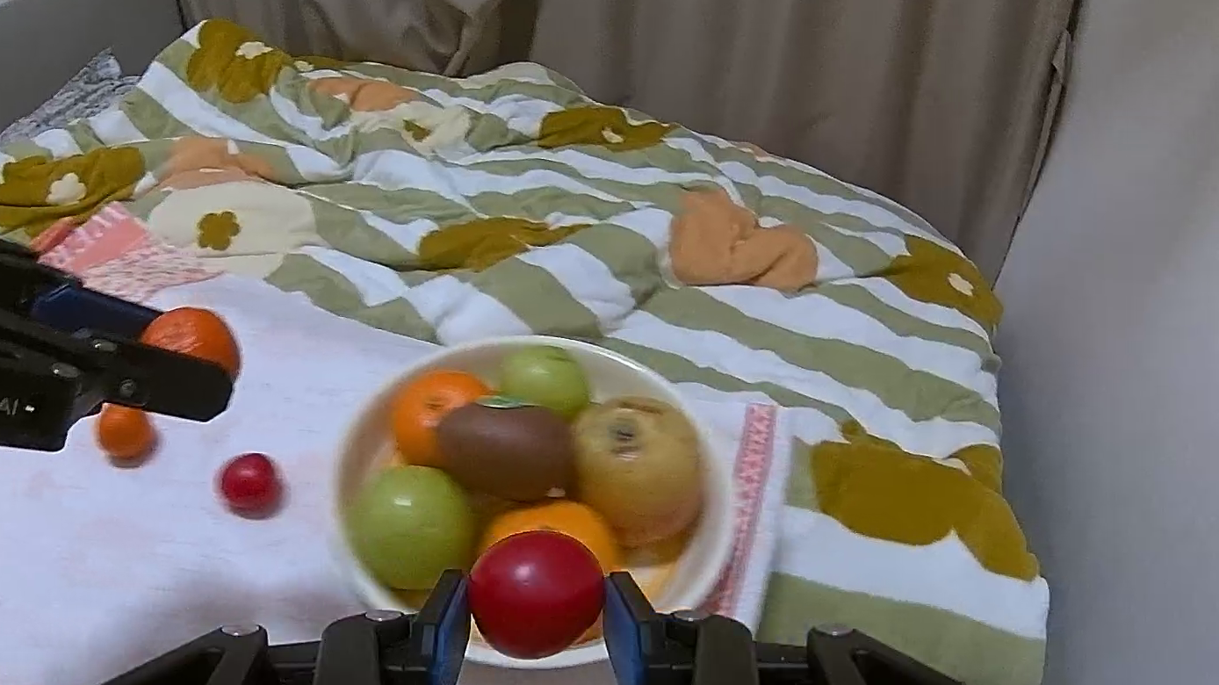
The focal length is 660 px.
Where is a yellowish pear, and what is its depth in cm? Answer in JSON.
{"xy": [638, 458], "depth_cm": 28.4}
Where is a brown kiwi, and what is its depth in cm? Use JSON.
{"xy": [506, 441], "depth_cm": 26.9}
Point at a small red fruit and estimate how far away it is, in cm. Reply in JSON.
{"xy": [251, 485], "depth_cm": 31.6}
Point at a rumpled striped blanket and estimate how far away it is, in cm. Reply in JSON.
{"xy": [523, 182], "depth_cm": 94.6}
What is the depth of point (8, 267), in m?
0.152
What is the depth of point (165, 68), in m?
1.015
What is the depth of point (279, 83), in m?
1.011
